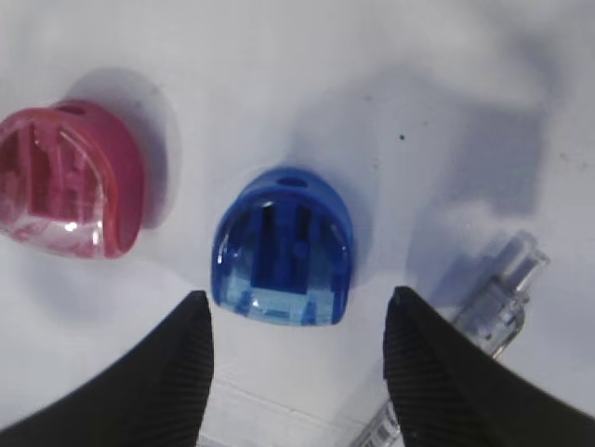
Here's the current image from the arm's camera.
Operator: What is the true 3D distance from the spot at pixel column 526, row 289 to the spot at pixel column 272, row 188?
Robot: About 2.9 inches
Operator: So how far away from us is the spot at pixel column 175, row 151 in this picture?
Robot: About 5.0 inches
Operator: How far into the scene is the spot at pixel column 561, row 159, counting from the camera?
Robot: About 4.5 inches
Operator: how far away is the spot at pixel column 298, row 73 from the spot at pixel column 496, row 231
Robot: About 2.6 inches
Operator: Would the spot at pixel column 272, row 188 be more than 8 inches from the camera in this shot? (Y/N)
Robot: N
Operator: Estimate depth: the spot at pixel column 531, row 137.
Robot: About 4.5 inches
Operator: What's the as-the-crow-flies distance from the spot at pixel column 175, row 151 to the spot at pixel column 561, row 159?
Robot: About 4.0 inches
Operator: how far away is the spot at pixel column 496, row 231 from the camera in this shot
Robot: About 4.9 inches
